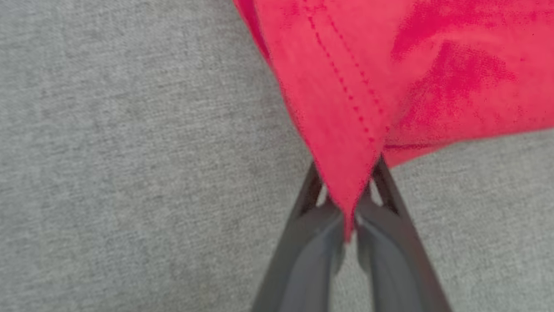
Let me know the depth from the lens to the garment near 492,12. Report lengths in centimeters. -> ~12.6 cm.
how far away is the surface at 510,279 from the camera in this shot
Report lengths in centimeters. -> ~13.8 cm.
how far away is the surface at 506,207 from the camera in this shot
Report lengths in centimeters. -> ~13.7 cm.
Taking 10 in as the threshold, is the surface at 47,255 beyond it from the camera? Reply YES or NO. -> NO.
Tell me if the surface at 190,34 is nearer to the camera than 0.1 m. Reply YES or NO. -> NO.
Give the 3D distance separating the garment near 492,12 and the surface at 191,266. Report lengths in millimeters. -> ~129 mm.
